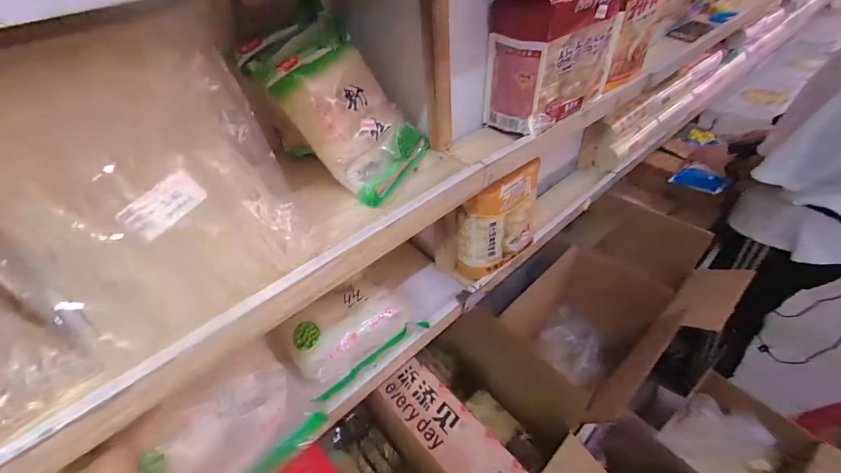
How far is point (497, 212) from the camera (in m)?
0.636
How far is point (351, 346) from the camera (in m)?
0.557
